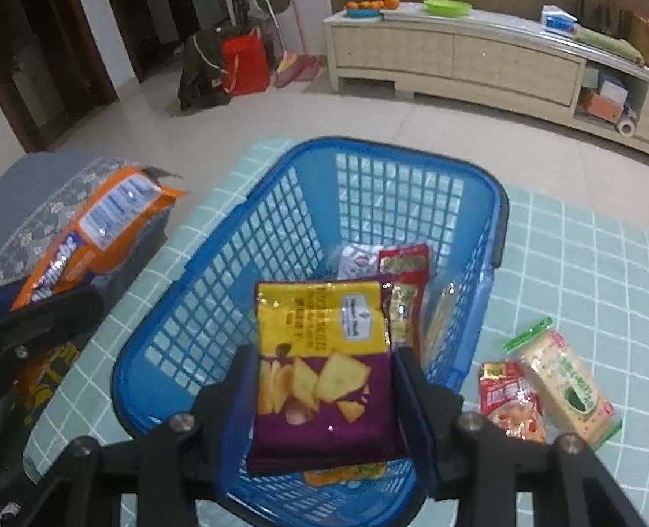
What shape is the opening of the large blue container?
Rectangular with rounded corners
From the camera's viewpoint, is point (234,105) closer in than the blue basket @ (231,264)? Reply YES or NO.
NO.
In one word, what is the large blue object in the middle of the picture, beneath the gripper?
Basket
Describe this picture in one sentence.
A robot gripper holds a purple and yellow snack bag over a blue plastic basket on a checked tabletop, with more packaged food around it and a room with a low cabinet behind.
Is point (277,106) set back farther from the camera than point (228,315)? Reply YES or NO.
YES.
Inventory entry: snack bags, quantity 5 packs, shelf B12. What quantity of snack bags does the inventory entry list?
The entry lists 5 packs of snack bags.
